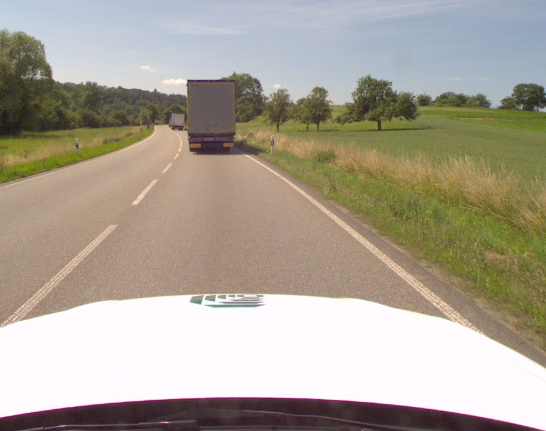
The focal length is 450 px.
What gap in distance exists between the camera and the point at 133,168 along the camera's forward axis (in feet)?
53.6

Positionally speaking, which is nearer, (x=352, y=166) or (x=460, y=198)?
(x=460, y=198)

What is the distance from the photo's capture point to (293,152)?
21210 millimetres

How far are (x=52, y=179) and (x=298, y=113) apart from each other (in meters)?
50.3

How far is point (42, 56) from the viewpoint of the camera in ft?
193

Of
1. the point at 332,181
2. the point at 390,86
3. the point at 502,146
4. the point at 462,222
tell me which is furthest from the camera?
the point at 390,86

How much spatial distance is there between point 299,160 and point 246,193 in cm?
796

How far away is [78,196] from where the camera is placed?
9.71 meters

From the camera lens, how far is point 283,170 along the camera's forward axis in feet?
50.0

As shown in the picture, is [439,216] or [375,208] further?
[375,208]

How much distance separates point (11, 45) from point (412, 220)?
208 ft

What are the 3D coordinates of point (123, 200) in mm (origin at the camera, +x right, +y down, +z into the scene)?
(-3138, -292, 9284)

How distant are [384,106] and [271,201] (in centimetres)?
5117

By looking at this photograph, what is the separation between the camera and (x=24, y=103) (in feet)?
193

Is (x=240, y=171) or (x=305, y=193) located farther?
(x=240, y=171)

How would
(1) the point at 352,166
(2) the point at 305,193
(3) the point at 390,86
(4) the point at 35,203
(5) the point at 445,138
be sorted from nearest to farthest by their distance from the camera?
(4) the point at 35,203 → (2) the point at 305,193 → (1) the point at 352,166 → (5) the point at 445,138 → (3) the point at 390,86

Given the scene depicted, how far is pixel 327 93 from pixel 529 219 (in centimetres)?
5779

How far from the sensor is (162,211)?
7.99 m

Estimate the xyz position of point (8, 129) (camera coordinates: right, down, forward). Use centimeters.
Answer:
(-3651, -1126, 5790)

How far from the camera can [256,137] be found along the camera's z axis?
108 feet

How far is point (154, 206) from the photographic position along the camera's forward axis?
8.74 metres

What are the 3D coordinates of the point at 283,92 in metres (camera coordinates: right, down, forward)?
(1.39, -16.57, 60.54)

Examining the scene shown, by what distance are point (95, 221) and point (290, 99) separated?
179ft
